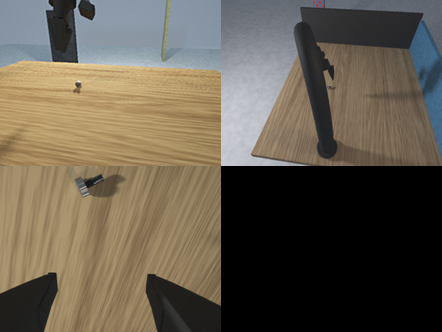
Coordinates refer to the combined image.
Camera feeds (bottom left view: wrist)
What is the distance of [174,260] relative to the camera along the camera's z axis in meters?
0.285

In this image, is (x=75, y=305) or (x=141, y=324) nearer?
(x=75, y=305)

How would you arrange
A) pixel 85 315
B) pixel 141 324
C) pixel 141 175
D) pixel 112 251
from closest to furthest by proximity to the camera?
1. pixel 141 175
2. pixel 112 251
3. pixel 85 315
4. pixel 141 324

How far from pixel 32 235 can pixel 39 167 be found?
0.224 feet

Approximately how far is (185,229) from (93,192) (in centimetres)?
14.2

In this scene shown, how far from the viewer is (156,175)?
0.218 m

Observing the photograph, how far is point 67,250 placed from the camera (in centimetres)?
22.2

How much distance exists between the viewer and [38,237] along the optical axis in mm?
205

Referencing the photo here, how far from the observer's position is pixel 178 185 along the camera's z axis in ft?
0.766

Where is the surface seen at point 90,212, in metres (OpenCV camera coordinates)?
(-0.022, -0.041, 0.212)

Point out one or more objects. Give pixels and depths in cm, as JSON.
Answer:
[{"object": "bolt", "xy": [87, 184], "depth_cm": 18.5}]

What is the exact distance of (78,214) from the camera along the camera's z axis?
20.8cm

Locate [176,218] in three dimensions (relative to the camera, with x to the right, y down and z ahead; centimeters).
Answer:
(8.7, -4.1, 25.3)

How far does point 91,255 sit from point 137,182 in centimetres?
10.1

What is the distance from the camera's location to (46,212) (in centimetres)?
19.6

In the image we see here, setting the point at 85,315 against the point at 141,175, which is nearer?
the point at 141,175

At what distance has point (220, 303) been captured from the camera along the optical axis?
14.78 inches

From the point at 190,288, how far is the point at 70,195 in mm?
251
